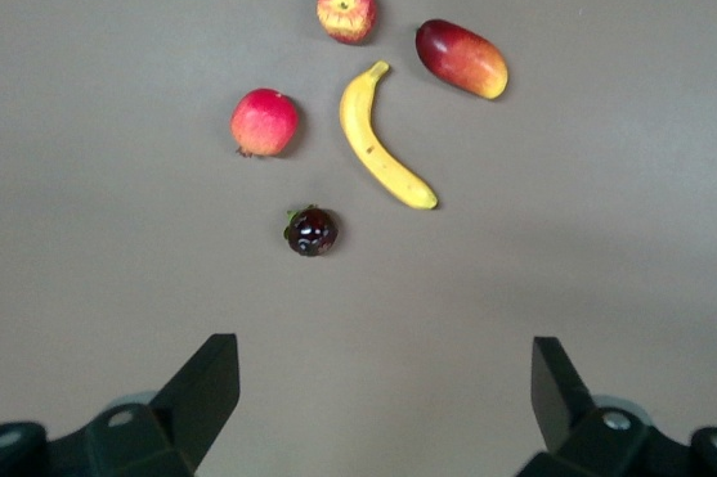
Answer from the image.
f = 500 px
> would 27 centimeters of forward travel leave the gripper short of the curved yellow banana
yes
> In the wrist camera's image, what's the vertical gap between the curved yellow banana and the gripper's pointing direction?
1.6 centimeters up
